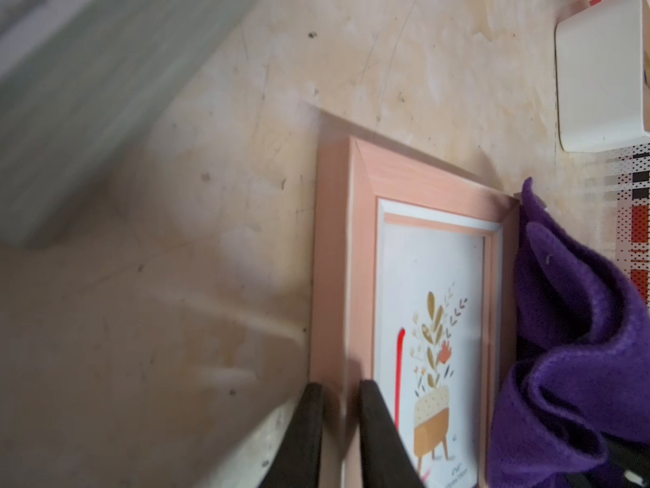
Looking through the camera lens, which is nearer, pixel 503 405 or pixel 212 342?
pixel 212 342

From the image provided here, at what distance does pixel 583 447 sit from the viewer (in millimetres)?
121

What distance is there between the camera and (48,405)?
0.213 ft

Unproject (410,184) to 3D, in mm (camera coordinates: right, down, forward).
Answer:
(35, -23, 110)

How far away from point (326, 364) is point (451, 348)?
8.2 cm

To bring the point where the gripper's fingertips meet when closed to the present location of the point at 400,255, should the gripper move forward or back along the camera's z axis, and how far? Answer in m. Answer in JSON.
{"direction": "forward", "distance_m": 0.022}

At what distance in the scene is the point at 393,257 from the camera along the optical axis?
0.377ft

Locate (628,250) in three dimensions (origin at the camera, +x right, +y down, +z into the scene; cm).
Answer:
(59.9, 1.2, 51.1)

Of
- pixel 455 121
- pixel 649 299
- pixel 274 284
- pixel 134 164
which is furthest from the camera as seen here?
pixel 649 299

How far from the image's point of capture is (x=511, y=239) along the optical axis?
161 mm

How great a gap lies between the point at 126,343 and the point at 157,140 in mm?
51

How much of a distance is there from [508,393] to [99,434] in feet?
0.526

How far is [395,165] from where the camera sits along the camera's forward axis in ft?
0.340

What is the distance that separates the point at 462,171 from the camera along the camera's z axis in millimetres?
167

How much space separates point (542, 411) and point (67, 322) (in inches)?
7.22

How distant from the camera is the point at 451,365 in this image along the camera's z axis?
0.456ft

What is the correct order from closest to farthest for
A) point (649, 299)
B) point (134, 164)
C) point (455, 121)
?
point (134, 164)
point (455, 121)
point (649, 299)

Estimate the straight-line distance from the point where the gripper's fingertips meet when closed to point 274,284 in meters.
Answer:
0.042

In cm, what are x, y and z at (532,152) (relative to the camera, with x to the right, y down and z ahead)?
(18.6, -7.7, 23.6)

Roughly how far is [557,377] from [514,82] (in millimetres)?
205

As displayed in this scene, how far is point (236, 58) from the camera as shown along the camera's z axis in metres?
0.088

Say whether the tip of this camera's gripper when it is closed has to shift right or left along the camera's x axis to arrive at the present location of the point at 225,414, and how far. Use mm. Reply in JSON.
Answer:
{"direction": "left", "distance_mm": 35}

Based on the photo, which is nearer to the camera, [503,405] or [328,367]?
[328,367]

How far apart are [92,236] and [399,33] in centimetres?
14.7

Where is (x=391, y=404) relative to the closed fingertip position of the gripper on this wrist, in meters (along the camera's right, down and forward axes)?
(0.025, 0.014, 0.020)

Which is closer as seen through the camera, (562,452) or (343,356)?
(343,356)

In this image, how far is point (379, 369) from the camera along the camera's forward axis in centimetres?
10.8
